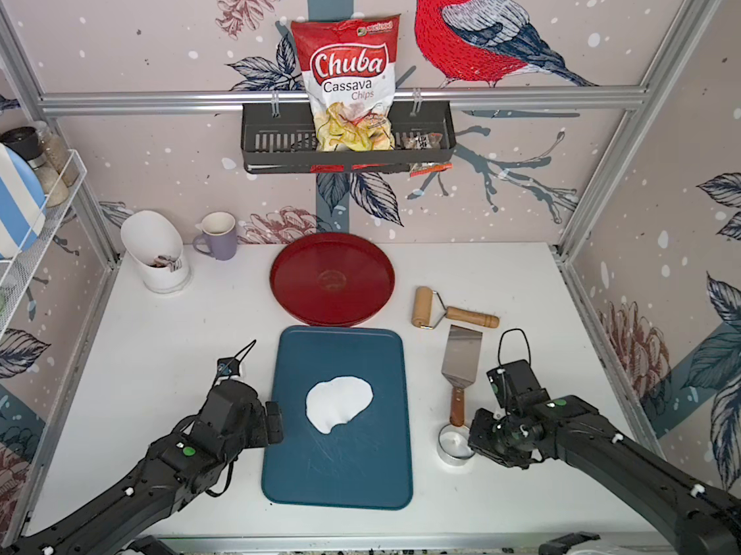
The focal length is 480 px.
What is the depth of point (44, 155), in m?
0.84
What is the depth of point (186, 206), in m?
1.19
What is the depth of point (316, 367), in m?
1.01
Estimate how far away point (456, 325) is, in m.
1.08
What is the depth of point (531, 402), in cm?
69.3
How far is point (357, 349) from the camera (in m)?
1.05
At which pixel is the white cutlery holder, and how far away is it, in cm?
(154, 239), 109.9 cm
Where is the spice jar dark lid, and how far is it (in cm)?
(28, 143), 80.2 cm
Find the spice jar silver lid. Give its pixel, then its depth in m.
(56, 153), 0.869 m
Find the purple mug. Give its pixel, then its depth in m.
(218, 238), 1.164 m
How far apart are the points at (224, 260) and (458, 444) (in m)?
0.69
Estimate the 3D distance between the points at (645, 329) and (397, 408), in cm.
54.6
